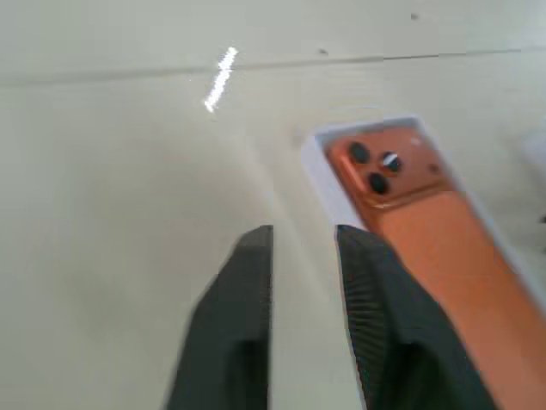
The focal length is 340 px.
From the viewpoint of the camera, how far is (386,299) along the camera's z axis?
6.5 centimetres

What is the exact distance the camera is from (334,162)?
18.9 cm

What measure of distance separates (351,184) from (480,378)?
129 millimetres

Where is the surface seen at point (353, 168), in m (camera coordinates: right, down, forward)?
(0.043, -0.020, 0.182)

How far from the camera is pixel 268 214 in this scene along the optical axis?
0.176m

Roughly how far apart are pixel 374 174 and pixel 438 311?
0.414 ft

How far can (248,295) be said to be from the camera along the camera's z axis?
68 mm

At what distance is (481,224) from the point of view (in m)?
0.190

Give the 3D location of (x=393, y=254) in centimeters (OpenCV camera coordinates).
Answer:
(2.7, 1.1, 7.6)

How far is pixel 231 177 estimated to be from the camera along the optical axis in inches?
7.17

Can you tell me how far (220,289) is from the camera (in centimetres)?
6.9

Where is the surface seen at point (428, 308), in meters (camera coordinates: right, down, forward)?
(0.030, 0.020, 0.064)

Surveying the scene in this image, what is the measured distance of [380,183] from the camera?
18.1cm

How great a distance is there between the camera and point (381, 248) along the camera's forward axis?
0.078 meters
